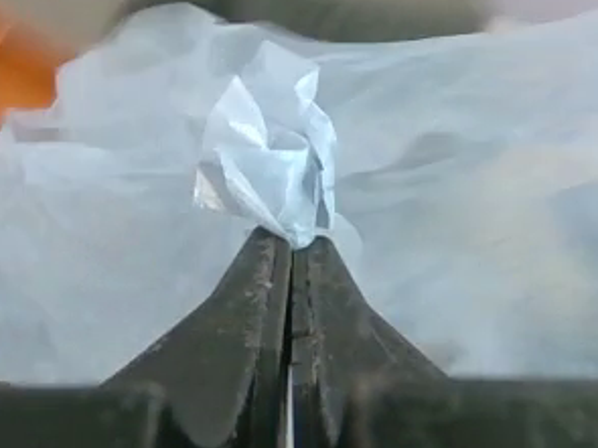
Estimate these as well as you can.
| the spot at x=449, y=23 depth (from camera) (centimetres) | 74.5 |
| farther item, the spot at x=250, y=286 vs the spot at x=406, y=35 | spot at x=406, y=35 |
| farther object (the spot at x=574, y=365 | the spot at x=29, y=57) | spot at x=29, y=57 |
| Distance (the spot at x=449, y=23, the spot at x=29, y=57) (centimetres) | 35.0 |
